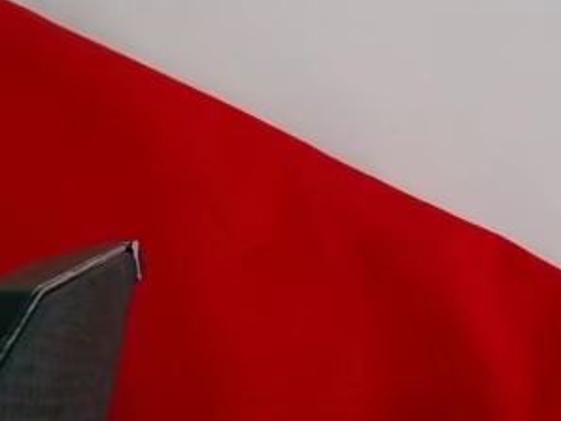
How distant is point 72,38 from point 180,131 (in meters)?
0.040

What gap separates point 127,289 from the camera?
0.102m

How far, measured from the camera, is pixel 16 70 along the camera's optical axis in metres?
0.198

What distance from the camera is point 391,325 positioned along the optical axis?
0.165 meters

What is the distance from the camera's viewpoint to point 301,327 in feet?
0.544

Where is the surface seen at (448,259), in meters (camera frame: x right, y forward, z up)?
(0.040, 0.173, -0.012)

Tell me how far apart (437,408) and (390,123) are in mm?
83

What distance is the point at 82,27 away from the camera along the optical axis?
22.1cm

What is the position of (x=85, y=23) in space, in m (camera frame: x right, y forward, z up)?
(-0.056, 0.222, 0.054)

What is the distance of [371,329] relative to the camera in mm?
165

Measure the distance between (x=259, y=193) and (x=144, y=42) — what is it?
64mm

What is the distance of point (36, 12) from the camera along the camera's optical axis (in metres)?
0.224

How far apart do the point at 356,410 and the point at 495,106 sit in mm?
101

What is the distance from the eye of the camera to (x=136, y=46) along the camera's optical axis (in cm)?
21.8

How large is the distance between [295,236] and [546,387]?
68 millimetres

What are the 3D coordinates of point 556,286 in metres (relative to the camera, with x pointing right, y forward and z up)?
(0.066, 0.170, -0.018)

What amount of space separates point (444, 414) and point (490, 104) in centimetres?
9.5

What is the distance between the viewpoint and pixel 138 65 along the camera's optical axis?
20.7 centimetres
